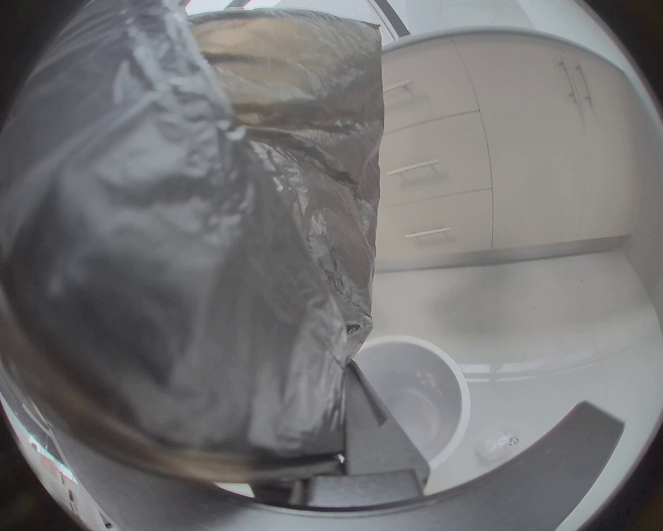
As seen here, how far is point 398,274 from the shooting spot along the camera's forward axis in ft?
2.568

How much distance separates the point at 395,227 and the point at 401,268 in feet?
0.814

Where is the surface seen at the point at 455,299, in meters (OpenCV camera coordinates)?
(0.436, 0.122, 0.547)

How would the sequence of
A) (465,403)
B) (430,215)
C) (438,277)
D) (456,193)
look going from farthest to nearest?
(438,277)
(430,215)
(456,193)
(465,403)

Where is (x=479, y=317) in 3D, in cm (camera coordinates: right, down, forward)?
(46.8, 16.5, 45.3)

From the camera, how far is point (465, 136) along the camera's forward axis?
336 mm

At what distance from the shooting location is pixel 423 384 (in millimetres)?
324

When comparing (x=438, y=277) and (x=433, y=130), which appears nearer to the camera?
(x=433, y=130)

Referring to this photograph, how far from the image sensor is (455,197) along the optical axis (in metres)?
0.453

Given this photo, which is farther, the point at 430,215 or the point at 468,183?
the point at 430,215

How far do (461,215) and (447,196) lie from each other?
82mm

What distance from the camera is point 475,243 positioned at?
508 millimetres

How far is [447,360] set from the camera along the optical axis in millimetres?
224

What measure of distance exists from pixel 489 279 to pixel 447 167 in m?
0.436

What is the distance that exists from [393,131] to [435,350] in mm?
531

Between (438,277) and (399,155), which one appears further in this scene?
(438,277)

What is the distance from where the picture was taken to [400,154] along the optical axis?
1.455 ft

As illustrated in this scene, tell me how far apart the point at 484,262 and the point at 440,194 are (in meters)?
0.376

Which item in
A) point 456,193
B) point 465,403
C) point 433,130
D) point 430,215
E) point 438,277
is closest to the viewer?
point 465,403

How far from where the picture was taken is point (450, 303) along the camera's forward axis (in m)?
0.549

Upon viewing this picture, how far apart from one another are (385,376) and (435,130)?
62.6cm

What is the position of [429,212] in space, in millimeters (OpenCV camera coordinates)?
(313, -171, 519)

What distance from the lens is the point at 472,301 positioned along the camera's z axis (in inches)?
19.99
